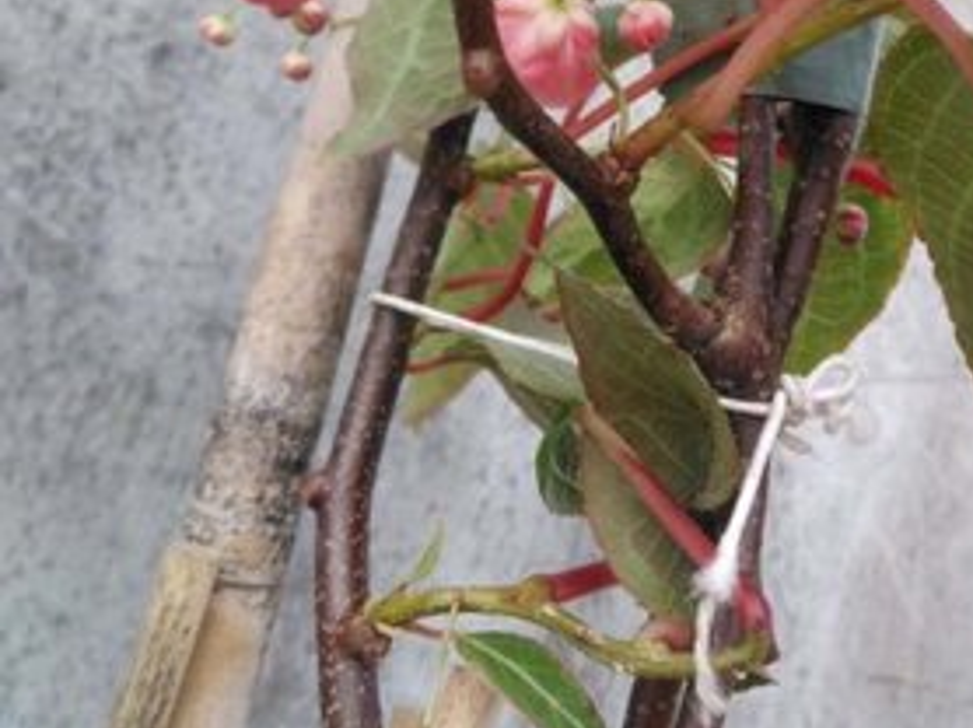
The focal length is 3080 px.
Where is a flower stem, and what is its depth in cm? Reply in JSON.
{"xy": [561, 624], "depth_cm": 35.2}
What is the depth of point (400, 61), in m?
0.356
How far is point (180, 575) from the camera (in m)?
0.390
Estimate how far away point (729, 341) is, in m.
0.349
